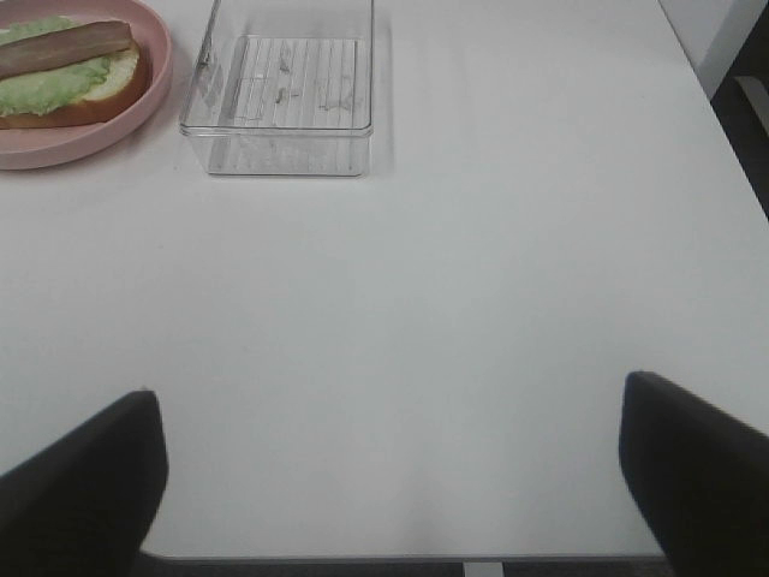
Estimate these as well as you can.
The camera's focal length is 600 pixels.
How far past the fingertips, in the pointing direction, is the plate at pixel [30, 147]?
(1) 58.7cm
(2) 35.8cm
(2)
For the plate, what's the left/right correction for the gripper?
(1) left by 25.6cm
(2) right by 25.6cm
(1)
